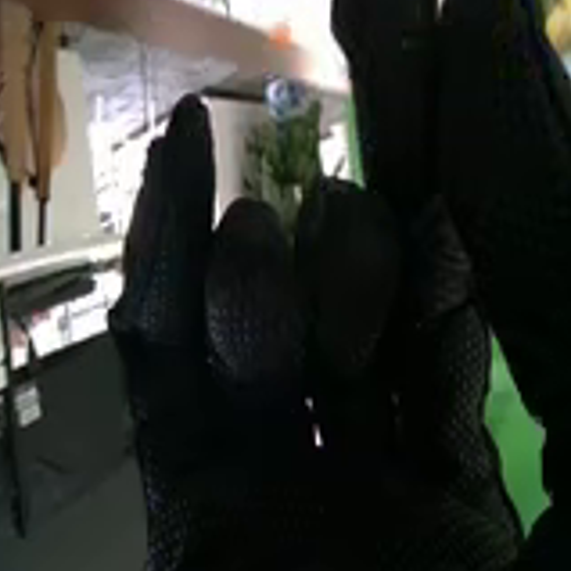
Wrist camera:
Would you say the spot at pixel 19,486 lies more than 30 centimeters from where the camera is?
Yes.
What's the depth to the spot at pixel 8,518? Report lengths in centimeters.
Around 70.3 centimeters.
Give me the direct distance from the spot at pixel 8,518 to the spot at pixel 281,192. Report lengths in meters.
Around 2.174 meters.
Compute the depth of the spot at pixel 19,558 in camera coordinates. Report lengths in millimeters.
Around 708 millimeters.
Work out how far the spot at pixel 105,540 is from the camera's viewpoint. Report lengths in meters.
Around 0.789 meters.
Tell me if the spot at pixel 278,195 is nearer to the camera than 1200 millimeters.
No.
